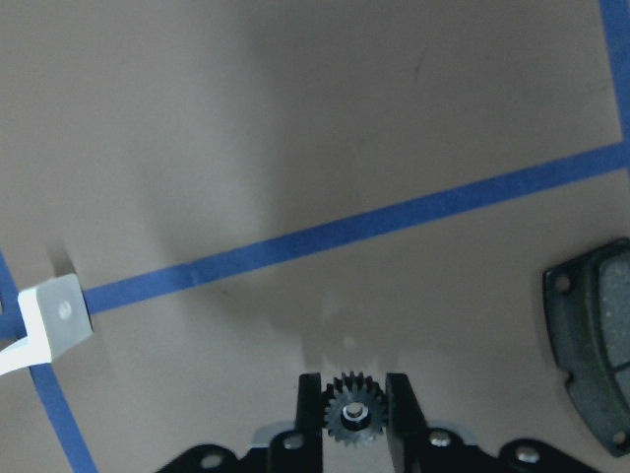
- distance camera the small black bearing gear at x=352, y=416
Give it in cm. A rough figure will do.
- Its depth is about 15 cm.
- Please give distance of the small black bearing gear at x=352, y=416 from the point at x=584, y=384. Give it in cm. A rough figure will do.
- Straight line: 9 cm.
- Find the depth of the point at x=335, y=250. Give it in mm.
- The depth is 165 mm.
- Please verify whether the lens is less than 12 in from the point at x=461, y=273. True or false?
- True
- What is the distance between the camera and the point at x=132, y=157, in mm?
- It's roughly 156 mm from the lens.
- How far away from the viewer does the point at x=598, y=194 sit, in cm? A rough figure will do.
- The depth is 16 cm.
